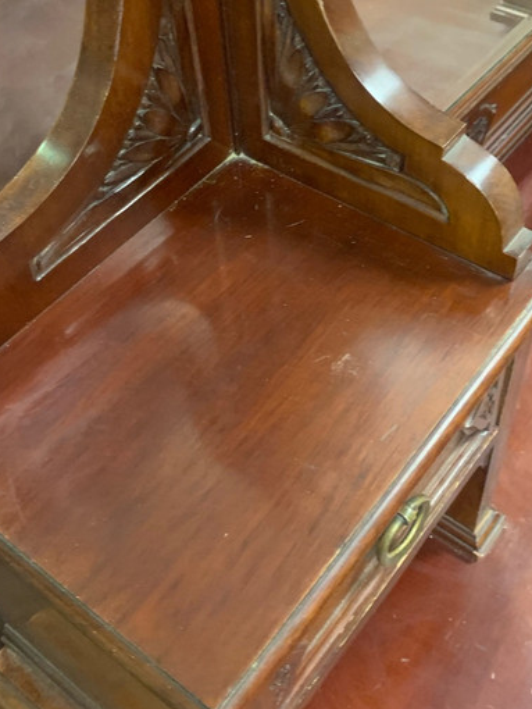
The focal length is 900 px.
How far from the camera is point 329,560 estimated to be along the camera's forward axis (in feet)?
1.42

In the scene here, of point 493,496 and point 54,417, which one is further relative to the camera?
point 493,496

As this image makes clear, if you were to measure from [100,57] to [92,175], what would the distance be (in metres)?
0.07

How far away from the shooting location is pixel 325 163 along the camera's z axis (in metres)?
0.59

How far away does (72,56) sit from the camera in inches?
51.5

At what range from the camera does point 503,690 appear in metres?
0.67

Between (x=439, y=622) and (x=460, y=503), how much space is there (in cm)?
9

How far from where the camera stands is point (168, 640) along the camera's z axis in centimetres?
41

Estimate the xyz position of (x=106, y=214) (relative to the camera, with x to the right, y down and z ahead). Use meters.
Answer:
(-0.10, -0.09, 0.56)

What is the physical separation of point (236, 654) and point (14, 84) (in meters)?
1.08

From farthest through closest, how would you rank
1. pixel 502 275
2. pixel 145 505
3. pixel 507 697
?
pixel 507 697 > pixel 502 275 > pixel 145 505

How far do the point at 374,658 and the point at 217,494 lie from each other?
0.31m

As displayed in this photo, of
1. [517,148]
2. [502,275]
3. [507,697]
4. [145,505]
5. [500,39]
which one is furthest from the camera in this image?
[517,148]

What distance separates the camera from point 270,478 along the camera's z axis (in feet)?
1.53

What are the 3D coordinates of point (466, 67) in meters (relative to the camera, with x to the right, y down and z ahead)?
(0.18, -0.25, 0.78)

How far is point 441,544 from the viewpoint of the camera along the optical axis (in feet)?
2.49

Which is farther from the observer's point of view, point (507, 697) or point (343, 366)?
point (507, 697)

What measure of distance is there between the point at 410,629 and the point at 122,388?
0.34 metres

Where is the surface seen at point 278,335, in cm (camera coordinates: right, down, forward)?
(1, -1, 53)

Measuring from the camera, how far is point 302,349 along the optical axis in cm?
52

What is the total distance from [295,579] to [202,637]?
0.05 metres

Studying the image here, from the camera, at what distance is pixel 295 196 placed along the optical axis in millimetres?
613

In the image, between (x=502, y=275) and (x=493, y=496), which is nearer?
(x=502, y=275)
